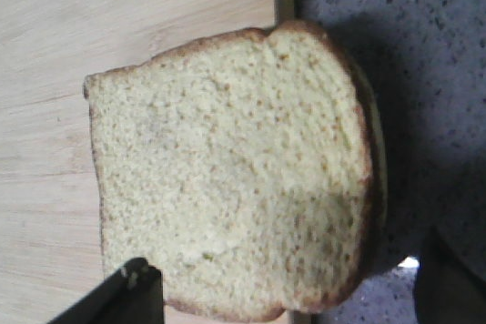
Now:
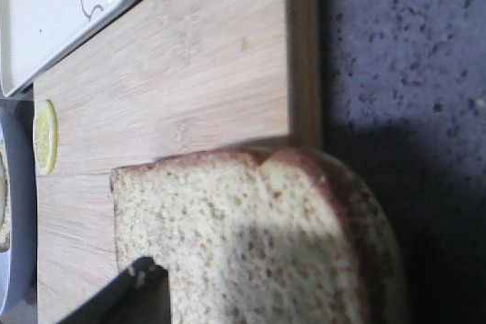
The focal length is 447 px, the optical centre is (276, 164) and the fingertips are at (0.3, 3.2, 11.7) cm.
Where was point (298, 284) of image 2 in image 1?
[303, 120]
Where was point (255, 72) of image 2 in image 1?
out of view
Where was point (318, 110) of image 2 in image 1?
[293, 12]
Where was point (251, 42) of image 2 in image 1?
out of view
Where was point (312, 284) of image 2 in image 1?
[316, 116]
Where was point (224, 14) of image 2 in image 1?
out of view
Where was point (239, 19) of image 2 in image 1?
out of view
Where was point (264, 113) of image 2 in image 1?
[250, 12]
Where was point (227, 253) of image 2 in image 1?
[233, 115]
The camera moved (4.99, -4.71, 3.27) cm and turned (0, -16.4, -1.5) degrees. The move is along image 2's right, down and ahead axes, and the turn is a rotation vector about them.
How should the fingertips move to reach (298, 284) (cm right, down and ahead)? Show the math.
Same point in image 1: (303, 120)
Lens distortion: small
With the camera's turn undone = (303, 120) rotated by (0, 16.4, 1.5) degrees = (439, 120)
Shift in y = 120 − 284 = -164 px
Pixels from centre = 120 − 164 = -44 px
Depth = (focal length × move down − pixels from centre × move ahead) / shift = (447 × (-4.71) − (-44) × 3.27) / (-164) = (-2105.37 − (-143.88)) / (-164) = -1961.49 / (-164) = 12.0 cm
Right of the camera = (x − centre x) × depth / focal length = (298 − 276) × 12.0 / 447 = 0.6 cm
Down from the camera = (y − centre y) × depth / focal length = (284 − 164) × 12.0 / 447 = 3.2 cm
From the fingertips = (right, down, depth) − fingertips = (0.6, 3.2, 12.0) − (0.3, 3.2, 11.7) = (0.3, 0.0, 0.3) cm
Is that point where the fingertips would close? yes
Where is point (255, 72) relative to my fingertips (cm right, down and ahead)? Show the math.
Same point in image 1: out of view, so can't triangulate
Depth by eye ≈ 15.8 cm
Right of the camera = (x − centre x) × depth / focal length = (255 − 276) × 15.8 / 447 = -0.7 cm
Down from the camera = (y − centre y) × depth / focal length = (72 − 164) × 15.8 / 447 = -3.3 cm
From the fingertips = (right, down, depth) − fingertips = (-0.7, -3.3, 15.8) − (0.3, 3.2, 11.7) = (-1.0, -6.5, 4.1) cm
Is that point where the fingertips would close? no
